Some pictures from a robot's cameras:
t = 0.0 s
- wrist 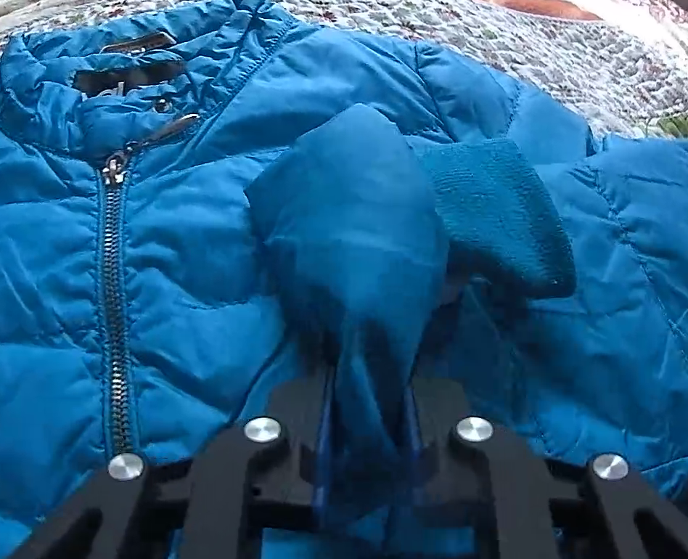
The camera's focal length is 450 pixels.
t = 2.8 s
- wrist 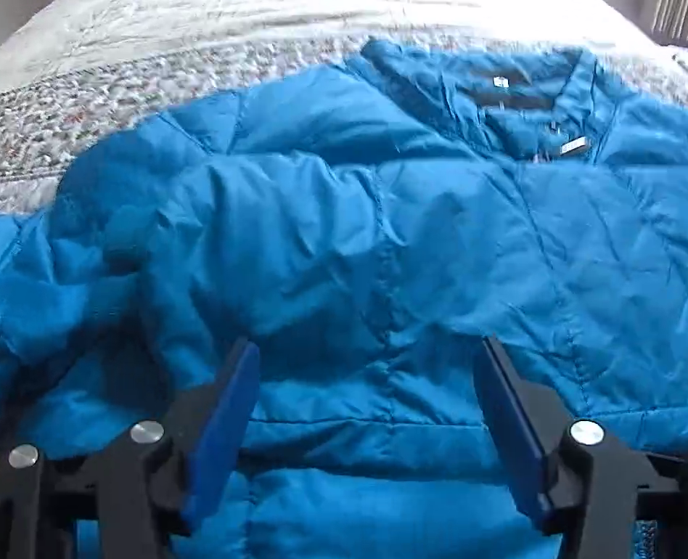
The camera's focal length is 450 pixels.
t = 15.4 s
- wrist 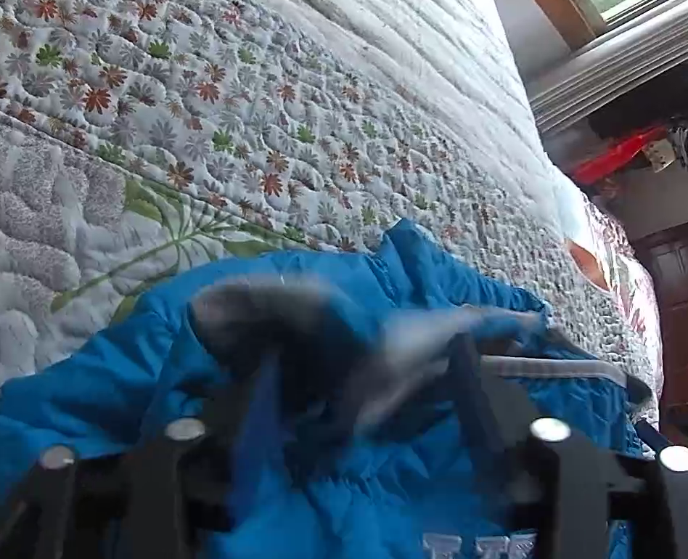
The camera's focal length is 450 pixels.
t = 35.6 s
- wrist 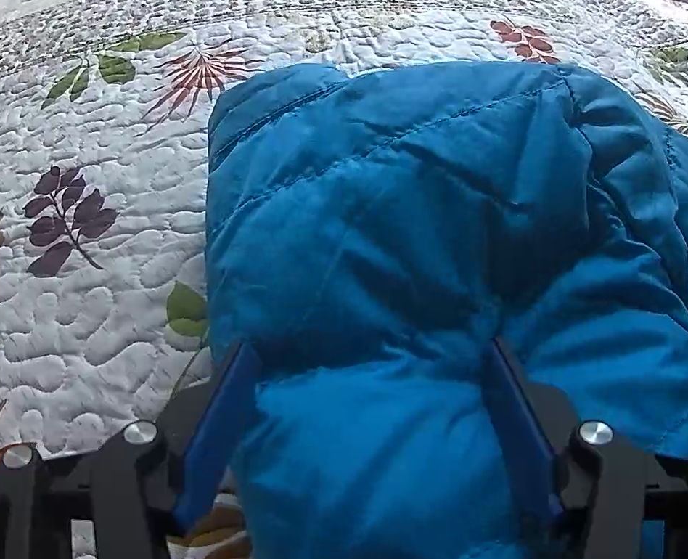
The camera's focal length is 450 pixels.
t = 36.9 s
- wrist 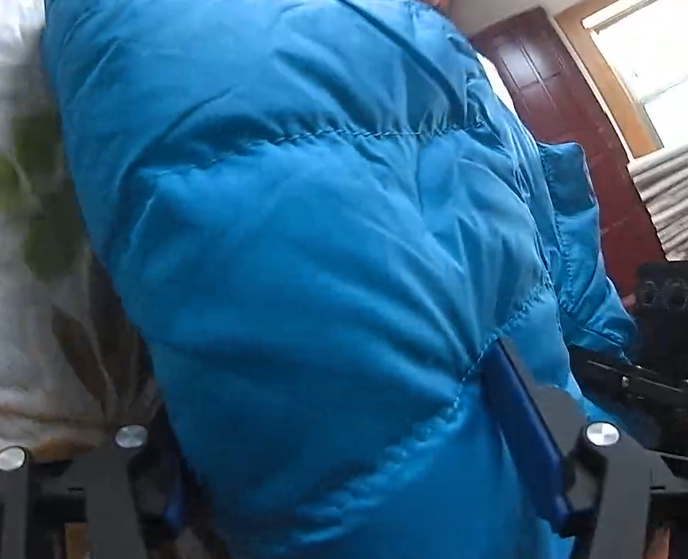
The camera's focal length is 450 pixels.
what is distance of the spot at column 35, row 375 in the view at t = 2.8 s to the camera It's roughly 14.8 centimetres from the lens.
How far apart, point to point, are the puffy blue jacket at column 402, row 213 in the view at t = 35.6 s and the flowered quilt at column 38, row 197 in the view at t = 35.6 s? Somewhere around 23.9 centimetres.
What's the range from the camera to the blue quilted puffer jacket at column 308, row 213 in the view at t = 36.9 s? Around 8.7 centimetres.
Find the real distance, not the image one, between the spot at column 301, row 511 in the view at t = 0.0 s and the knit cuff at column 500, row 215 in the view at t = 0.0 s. Looks like 9.9 centimetres.
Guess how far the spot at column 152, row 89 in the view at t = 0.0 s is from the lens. It's about 18.3 centimetres away.
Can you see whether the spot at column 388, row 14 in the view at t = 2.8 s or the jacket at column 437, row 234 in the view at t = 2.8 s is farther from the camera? My answer is the spot at column 388, row 14 in the view at t = 2.8 s.
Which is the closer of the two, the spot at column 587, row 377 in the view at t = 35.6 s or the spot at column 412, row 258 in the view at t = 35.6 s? That would be the spot at column 587, row 377 in the view at t = 35.6 s.
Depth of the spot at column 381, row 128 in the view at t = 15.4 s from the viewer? Depth: 30.9 centimetres.
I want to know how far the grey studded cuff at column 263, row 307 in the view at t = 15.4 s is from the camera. Its depth is about 11.5 centimetres.
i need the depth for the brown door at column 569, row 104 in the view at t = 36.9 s Maybe 205.6 centimetres.
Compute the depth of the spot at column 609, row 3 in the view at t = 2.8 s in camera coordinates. Estimated at 135.6 centimetres.
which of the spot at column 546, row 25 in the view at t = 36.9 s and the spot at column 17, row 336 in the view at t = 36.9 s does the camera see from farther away The spot at column 546, row 25 in the view at t = 36.9 s, by depth.
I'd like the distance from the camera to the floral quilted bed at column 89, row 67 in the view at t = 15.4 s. Around 16.9 centimetres.
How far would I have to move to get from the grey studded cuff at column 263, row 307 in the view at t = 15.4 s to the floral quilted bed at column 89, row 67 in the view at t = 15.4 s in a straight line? Somewhere around 15.5 centimetres.
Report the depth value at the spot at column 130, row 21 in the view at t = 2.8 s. The depth is 47.1 centimetres.
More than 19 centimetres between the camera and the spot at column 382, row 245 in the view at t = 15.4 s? Yep.
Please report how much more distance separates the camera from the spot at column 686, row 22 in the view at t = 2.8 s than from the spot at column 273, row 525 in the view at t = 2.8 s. Roughly 110.9 centimetres farther from the camera.
